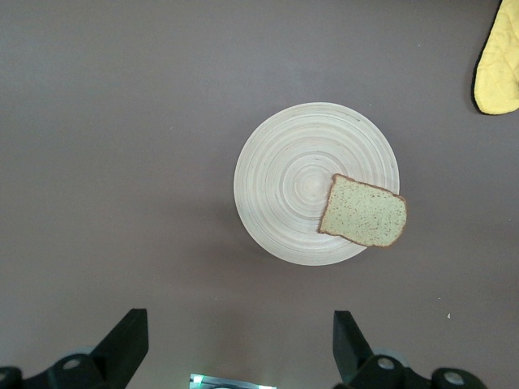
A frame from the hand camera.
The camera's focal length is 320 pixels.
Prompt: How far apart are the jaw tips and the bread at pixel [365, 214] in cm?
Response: 44.1 cm

